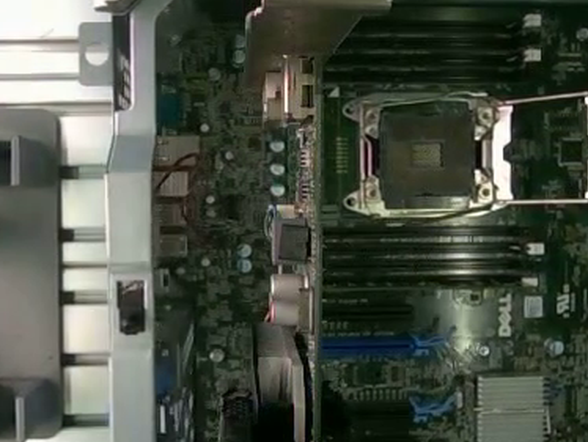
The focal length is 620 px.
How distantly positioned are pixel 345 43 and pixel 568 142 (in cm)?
15.1

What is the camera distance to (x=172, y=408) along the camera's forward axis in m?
0.267

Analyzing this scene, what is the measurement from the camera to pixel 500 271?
386 millimetres

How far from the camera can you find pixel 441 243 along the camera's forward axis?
1.263 feet

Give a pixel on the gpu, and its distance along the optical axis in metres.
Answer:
(290, 367), 0.141 metres

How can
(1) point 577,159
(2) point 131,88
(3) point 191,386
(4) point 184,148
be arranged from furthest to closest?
(1) point 577,159 > (3) point 191,386 > (4) point 184,148 > (2) point 131,88

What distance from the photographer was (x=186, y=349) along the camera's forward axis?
309mm

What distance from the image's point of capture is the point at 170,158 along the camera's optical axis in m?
0.342

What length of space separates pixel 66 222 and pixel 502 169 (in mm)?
270

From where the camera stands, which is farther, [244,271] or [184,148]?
[244,271]

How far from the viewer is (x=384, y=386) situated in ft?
1.264

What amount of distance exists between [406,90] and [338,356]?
167mm

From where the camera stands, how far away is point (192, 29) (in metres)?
0.370

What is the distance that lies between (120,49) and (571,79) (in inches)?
11.24

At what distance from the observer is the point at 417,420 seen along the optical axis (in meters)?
0.381

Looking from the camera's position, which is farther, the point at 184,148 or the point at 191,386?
the point at 191,386

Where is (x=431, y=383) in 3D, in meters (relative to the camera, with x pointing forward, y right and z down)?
(0.388, 0.085, 0.101)

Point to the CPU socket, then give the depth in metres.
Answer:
[431,153], 0.383 metres

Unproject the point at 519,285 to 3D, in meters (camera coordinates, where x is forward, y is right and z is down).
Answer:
(0.391, 0.139, 0.040)
